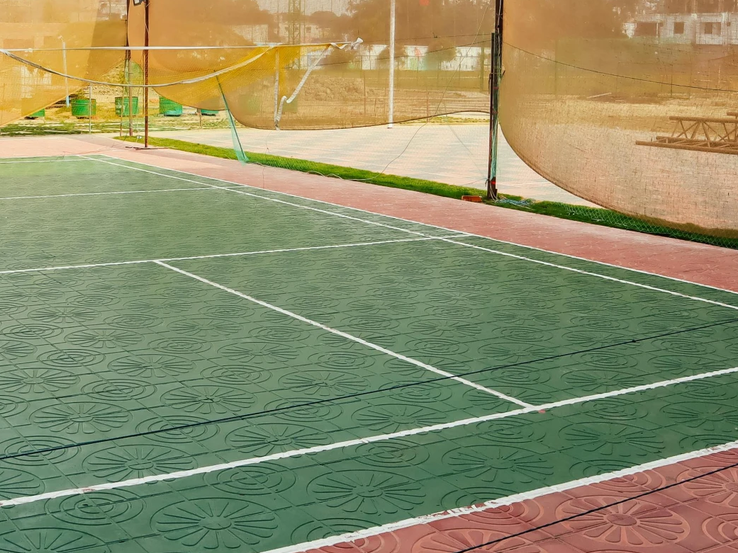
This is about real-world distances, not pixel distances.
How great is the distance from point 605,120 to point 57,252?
4.77 m

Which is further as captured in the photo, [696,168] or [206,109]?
[206,109]

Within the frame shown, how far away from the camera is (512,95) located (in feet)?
33.7

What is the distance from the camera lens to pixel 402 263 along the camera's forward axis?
8.45 m

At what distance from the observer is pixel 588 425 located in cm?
487

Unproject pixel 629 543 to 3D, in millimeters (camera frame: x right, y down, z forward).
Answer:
(829, 859, 3728)

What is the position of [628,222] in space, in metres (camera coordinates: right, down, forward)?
(2.45, -0.54, 10.63)

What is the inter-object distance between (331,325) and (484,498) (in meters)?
2.57

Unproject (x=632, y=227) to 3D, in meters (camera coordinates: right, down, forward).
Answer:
(2.44, -0.49, 10.43)

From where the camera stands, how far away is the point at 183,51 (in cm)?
1426

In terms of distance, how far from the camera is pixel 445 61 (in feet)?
35.8

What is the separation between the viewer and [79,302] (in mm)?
6739

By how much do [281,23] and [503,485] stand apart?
29.9 ft

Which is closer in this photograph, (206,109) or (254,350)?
(254,350)

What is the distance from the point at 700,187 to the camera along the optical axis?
902 cm

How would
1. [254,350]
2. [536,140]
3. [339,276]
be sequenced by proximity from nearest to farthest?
[254,350] < [339,276] < [536,140]

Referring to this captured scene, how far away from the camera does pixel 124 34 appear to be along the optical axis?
15.8 metres

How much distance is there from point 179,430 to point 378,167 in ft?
39.2

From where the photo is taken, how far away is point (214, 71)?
544 inches

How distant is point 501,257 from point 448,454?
4.55 meters

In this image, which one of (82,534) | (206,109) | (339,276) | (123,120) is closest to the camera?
(82,534)

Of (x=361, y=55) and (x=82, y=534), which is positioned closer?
(x=82, y=534)

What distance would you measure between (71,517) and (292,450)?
1029mm
